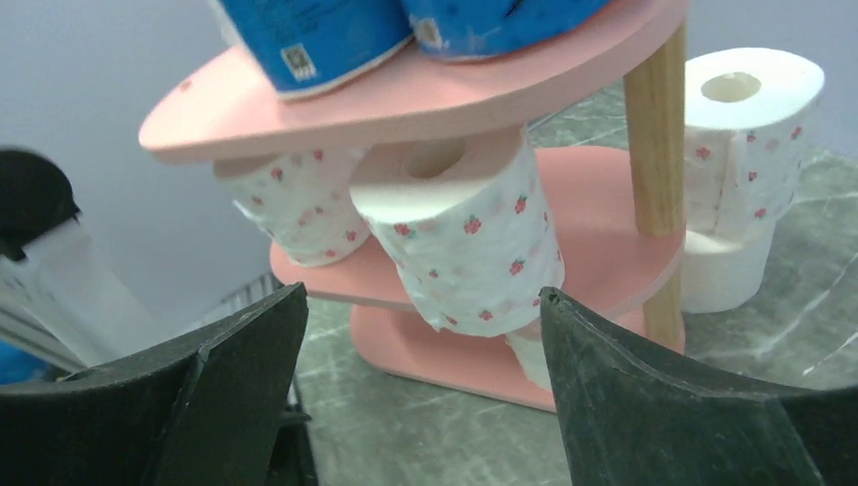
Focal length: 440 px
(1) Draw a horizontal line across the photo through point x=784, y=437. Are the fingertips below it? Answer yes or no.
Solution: No
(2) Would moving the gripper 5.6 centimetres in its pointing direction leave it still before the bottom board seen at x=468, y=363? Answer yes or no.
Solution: Yes
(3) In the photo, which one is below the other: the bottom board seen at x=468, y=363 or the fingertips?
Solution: The bottom board seen at x=468, y=363
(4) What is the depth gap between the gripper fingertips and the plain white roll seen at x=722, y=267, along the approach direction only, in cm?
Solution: 15.4 centimetres
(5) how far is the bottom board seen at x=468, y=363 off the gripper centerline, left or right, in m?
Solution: 0.040 metres to the right
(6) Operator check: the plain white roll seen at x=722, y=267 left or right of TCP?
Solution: Right
